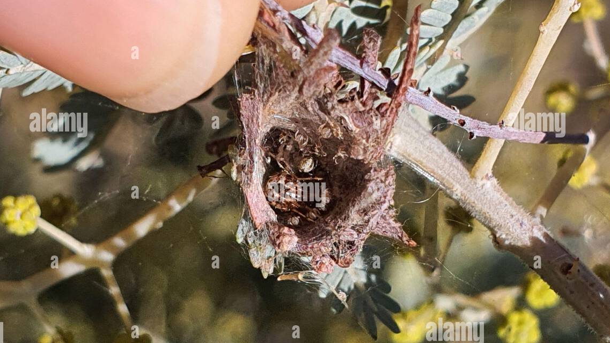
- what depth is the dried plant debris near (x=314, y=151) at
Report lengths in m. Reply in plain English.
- The dried plant debris near (x=314, y=151) sits 0.071 meters from the camera.
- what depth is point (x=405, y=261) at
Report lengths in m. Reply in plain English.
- Point (x=405, y=261) sits 0.075 meters from the camera.
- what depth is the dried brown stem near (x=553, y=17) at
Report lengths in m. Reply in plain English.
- The dried brown stem near (x=553, y=17) sits 0.062 meters from the camera.
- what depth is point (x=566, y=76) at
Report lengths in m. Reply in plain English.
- Point (x=566, y=76) sits 0.074 meters from the camera.
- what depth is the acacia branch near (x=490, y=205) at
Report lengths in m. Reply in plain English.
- The acacia branch near (x=490, y=205) sits 0.070 meters from the camera.
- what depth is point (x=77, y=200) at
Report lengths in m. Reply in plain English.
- Point (x=77, y=200) sits 0.075 meters from the camera.
